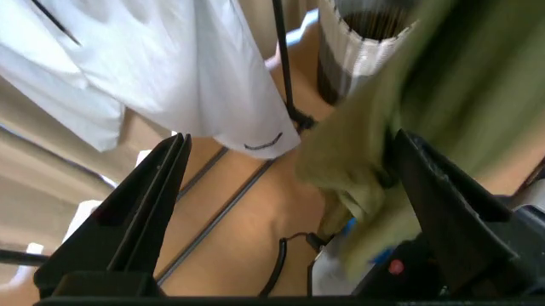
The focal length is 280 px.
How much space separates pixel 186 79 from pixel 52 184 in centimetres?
68.5

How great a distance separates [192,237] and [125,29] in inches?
28.20

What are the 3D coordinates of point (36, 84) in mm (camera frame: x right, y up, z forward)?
(-424, 125, 508)

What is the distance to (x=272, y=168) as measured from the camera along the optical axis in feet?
3.256

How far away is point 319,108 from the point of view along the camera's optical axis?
1068 millimetres

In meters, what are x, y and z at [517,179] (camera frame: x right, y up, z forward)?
(0.737, -0.080, 0.819)

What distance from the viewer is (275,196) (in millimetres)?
949

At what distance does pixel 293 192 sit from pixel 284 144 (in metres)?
0.318

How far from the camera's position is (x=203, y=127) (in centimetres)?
57.3

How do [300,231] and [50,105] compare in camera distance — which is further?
[300,231]

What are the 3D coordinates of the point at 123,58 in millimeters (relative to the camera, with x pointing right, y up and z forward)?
(-205, 134, 394)

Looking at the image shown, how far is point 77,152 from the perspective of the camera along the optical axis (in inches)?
30.77

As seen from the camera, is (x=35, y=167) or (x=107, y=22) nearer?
(x=107, y=22)

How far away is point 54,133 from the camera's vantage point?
70.8 centimetres

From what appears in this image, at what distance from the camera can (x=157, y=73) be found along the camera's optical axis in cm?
40.4

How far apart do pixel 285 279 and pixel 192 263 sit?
0.298 meters

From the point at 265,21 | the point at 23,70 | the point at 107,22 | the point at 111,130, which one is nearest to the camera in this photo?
the point at 107,22

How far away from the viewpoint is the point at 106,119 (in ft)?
2.135

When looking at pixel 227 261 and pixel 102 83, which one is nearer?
pixel 102 83

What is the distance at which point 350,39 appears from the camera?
2.049ft

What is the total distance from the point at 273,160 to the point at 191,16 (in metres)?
0.715

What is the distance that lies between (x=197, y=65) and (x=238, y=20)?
84 mm

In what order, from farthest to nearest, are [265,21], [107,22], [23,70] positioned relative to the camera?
[265,21], [23,70], [107,22]
